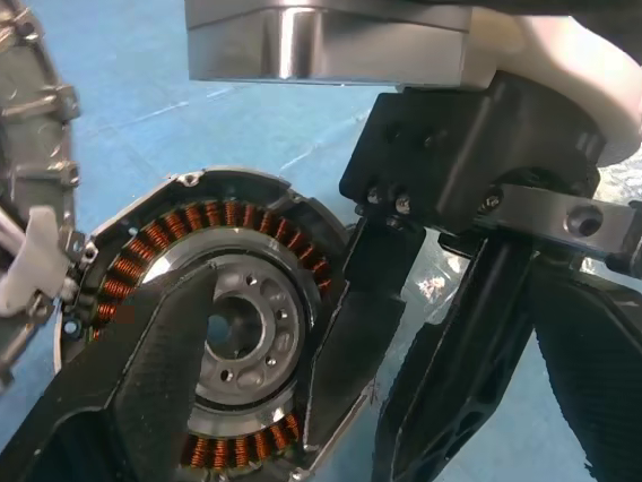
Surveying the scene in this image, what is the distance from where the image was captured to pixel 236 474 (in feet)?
0.40

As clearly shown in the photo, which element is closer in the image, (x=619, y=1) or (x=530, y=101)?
(x=619, y=1)

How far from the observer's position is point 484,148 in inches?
3.53

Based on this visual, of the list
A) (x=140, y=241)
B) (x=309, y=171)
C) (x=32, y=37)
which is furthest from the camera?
(x=309, y=171)

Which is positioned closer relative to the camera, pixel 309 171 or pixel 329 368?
pixel 329 368

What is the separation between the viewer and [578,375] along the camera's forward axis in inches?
3.11

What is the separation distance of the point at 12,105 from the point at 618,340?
113mm

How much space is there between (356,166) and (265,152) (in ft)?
0.44

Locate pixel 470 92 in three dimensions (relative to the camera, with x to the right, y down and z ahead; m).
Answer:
(0.030, -0.030, 0.088)

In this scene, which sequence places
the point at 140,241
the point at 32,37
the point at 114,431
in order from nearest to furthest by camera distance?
the point at 114,431
the point at 32,37
the point at 140,241

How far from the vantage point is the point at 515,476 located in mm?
155

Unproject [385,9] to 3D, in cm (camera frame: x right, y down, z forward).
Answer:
(1.0, -3.6, 6.8)

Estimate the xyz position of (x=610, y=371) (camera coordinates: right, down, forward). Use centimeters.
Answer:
(4.6, 2.1, 7.1)

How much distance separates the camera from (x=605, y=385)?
72 millimetres

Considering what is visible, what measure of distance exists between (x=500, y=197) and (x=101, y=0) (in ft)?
1.15

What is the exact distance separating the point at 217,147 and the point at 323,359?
15.3 centimetres

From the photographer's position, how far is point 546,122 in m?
0.09

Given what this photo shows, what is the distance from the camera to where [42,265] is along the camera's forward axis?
9.2 centimetres

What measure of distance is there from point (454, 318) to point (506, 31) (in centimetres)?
6.3

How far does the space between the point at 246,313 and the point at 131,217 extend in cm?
4.3

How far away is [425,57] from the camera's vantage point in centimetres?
7.6

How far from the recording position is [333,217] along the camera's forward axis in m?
0.14
